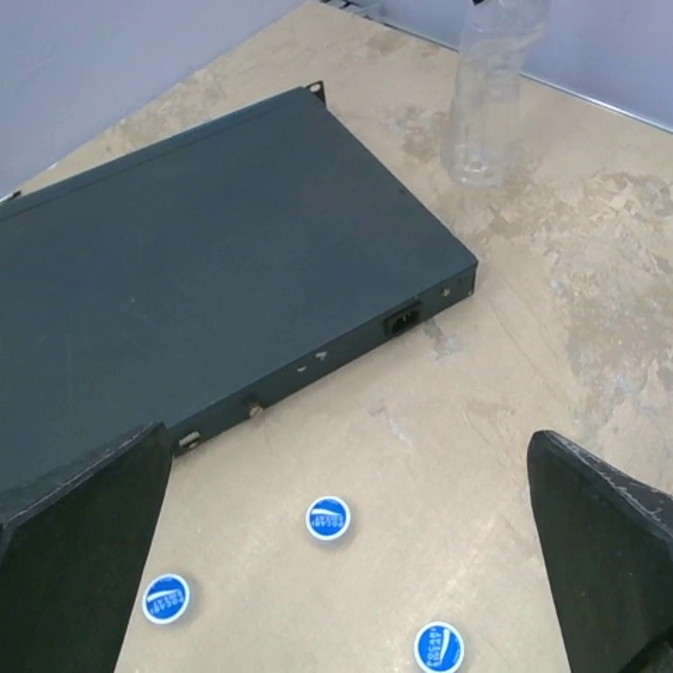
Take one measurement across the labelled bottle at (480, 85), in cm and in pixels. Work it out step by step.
Physical size ≈ 5.5 cm
Opposite edges: (455, 79), (518, 95)
Size in the image = sqrt((518 - 455)^2 + (95 - 79)^2) = 65 px
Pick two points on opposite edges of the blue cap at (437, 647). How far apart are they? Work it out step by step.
Physical size ≈ 2.8 cm
Opposite edges: (415, 647), (463, 647)
Size in the image = 463 - 415 = 48 px
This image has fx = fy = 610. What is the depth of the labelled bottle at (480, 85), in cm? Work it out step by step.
Distance from the camera = focal length * physical size / size in the image = 610 * 5.5 / 65 = 51.6 cm
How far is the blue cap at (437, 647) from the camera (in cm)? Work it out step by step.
Distance from the camera = focal length * physical size / size in the image = 610 * 2.8 / 48 = 35.6 cm
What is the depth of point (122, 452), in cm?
12.1
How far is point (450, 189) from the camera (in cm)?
58.1
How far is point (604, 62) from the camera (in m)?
0.67
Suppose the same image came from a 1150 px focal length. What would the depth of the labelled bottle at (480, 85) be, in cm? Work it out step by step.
Distance from the camera = focal length * physical size / size in the image = 1150 * 5.5 / 65 = 97.3 cm
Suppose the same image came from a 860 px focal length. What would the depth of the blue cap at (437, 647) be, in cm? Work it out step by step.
Distance from the camera = focal length * physical size / size in the image = 860 * 2.8 / 48 = 50.2 cm
